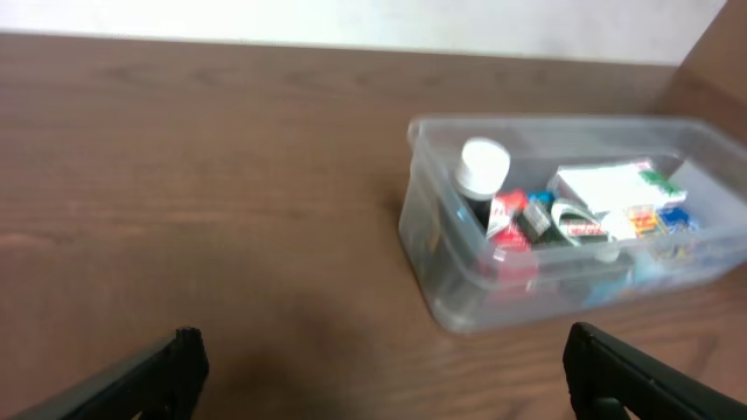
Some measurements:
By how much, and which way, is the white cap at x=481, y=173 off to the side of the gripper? Right 6 centimetres.
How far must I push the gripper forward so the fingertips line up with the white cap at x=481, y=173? 13 centimetres.
